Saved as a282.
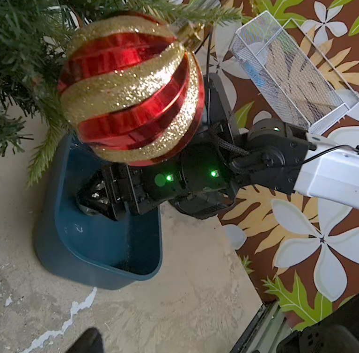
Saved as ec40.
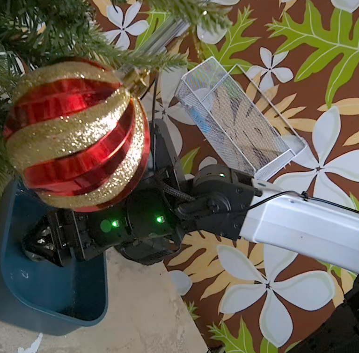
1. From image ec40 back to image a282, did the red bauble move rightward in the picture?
yes
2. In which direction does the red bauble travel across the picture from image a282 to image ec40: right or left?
left
